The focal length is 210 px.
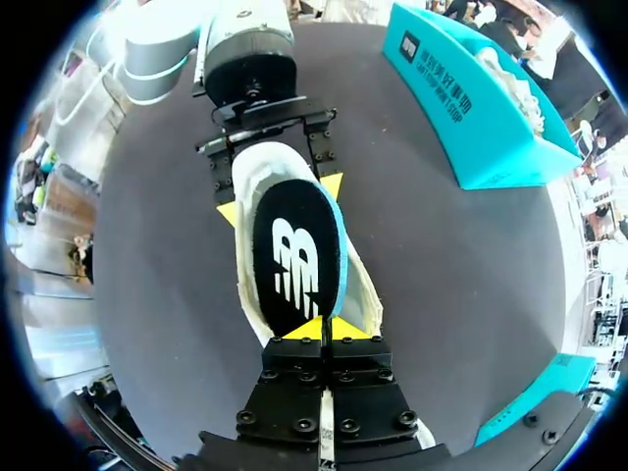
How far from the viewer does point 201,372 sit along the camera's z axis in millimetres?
181

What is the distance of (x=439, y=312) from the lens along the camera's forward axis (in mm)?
206

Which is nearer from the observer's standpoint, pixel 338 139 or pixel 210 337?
pixel 210 337

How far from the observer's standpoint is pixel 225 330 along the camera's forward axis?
0.636ft

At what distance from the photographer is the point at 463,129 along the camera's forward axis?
7.64 inches

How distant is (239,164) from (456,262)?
0.252m

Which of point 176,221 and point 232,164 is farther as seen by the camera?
point 176,221

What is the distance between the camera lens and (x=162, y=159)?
0.758 ft

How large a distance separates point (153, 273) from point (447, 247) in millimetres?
379

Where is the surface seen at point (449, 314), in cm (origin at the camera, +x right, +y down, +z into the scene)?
(14.6, 8.8, 20.6)

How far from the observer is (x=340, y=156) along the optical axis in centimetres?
23.6

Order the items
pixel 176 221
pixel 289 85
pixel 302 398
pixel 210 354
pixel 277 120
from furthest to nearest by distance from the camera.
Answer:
1. pixel 176 221
2. pixel 210 354
3. pixel 277 120
4. pixel 289 85
5. pixel 302 398

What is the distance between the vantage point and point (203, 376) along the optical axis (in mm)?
180

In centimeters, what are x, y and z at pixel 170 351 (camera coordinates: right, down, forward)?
(-20.6, 14.4, 18.2)

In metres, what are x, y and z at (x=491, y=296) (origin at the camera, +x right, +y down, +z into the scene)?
(0.224, 0.076, 0.211)

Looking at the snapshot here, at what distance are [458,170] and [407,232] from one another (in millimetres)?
125

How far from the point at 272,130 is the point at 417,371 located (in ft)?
0.994

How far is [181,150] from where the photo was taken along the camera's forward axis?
0.767 feet

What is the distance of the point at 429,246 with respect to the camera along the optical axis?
220mm

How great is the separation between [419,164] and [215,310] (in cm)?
30.6

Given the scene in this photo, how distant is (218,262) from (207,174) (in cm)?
11.8

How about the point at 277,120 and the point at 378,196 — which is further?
the point at 378,196

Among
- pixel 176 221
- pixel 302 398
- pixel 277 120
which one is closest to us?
pixel 302 398
